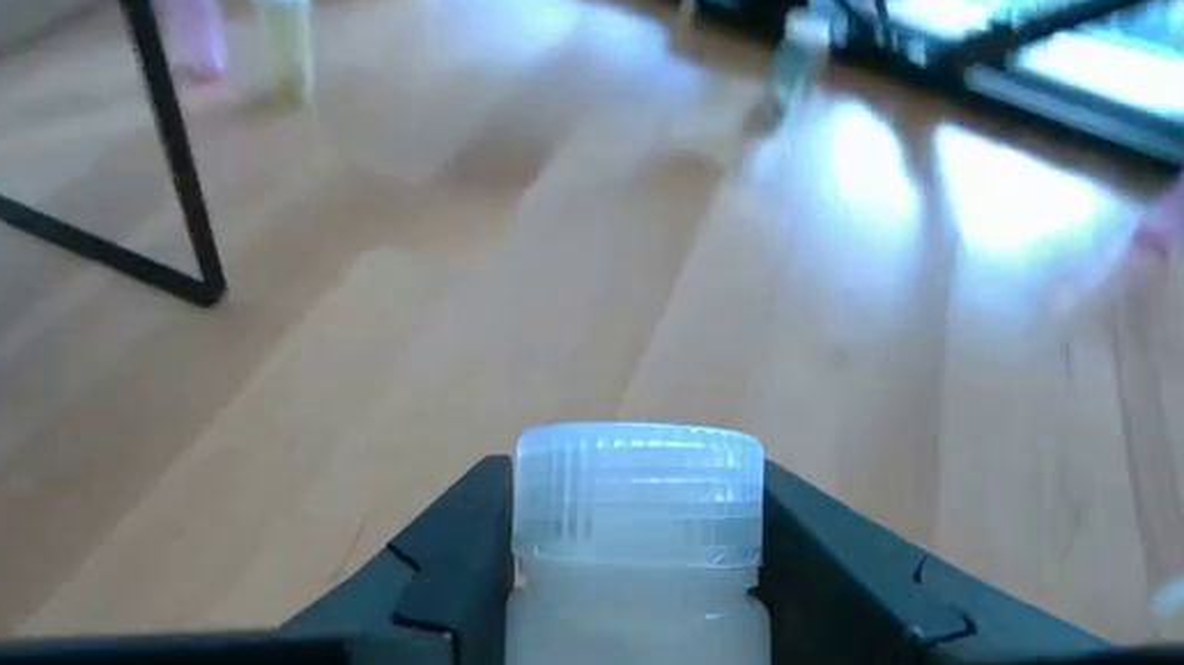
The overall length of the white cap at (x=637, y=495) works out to 3.0 cm.
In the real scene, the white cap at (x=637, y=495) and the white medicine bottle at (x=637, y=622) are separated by 1.4 cm, point to point.
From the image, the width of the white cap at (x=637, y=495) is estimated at 1.6 cm.
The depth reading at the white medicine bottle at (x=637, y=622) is 8.3 cm.
